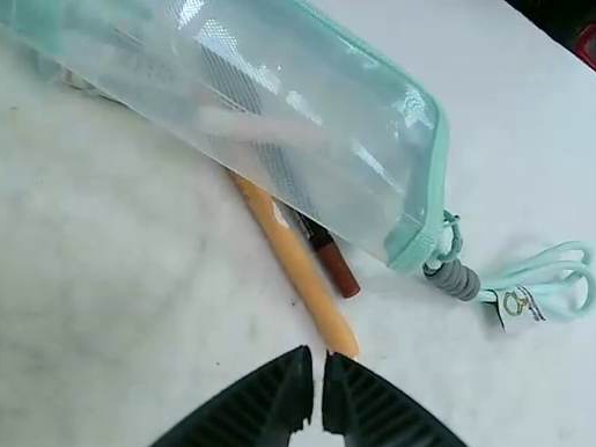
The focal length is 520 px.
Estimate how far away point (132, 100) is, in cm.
22.1
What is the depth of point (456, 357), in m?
0.261
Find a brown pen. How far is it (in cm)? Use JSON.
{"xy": [333, 264], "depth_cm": 24.0}
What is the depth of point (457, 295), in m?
0.267
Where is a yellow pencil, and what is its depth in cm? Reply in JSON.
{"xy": [298, 272], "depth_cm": 23.0}
